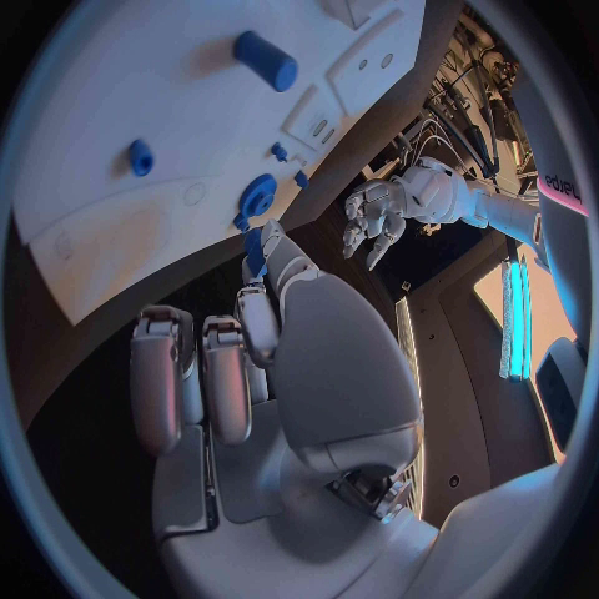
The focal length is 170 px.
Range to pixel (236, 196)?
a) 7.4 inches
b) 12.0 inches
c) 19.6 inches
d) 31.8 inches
a
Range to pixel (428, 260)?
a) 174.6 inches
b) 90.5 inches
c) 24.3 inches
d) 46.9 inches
b
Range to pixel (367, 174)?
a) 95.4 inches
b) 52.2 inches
b
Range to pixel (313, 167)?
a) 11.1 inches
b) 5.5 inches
a
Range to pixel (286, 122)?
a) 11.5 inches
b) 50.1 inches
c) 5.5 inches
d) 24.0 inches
c
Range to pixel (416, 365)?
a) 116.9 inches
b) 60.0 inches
b
